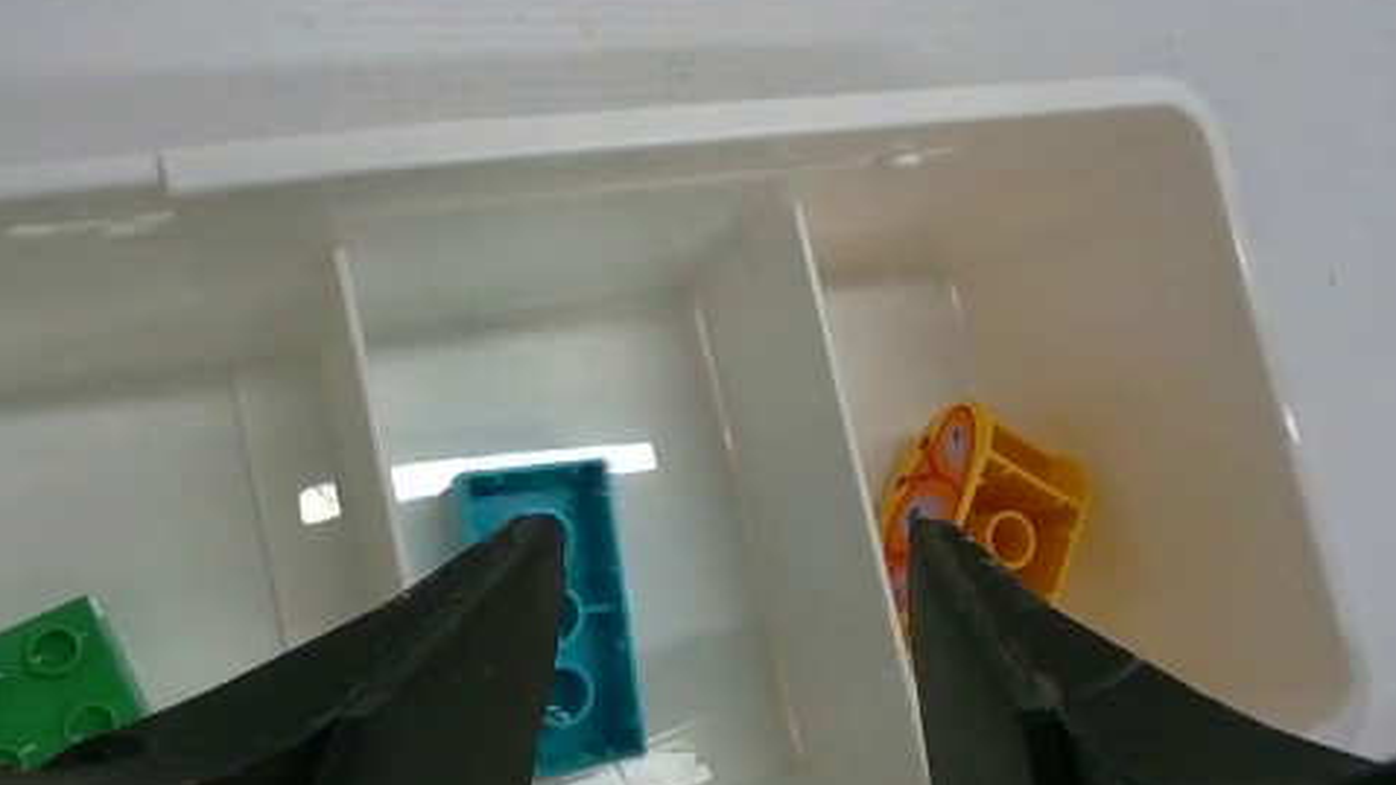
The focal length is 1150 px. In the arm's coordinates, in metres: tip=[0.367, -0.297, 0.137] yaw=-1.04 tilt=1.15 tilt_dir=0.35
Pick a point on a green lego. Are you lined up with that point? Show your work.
Green lego: pixel (39, 687)
Where the gripper would land, going straight down: (585, 596)
Offset right in the picture ~ -0.099 m
Offset up in the picture ~ -0.019 m
Picture right, in the arm's axes = (cos(yaw), sin(yaw)) = (cos(-1.04), sin(-1.04)) = (0.506, -0.862)
Picture up, in the arm's axes = (-sin(yaw), cos(yaw)) = (0.862, 0.506)
Move = offset right * picture right + offset up * picture up = -0.099 * (0.506, -0.862) + (-0.019) * (0.862, 0.506) = (-0.066, 0.076) m
Target = tip + move = (0.367, -0.297) + (-0.066, 0.076) = (0.301, -0.221) m
Distance to move = sqrt((-0.066)**2 + 0.076**2) = 0.101 m
Lined up (within 0.02 m)? 0.101 >= 0.02, so no
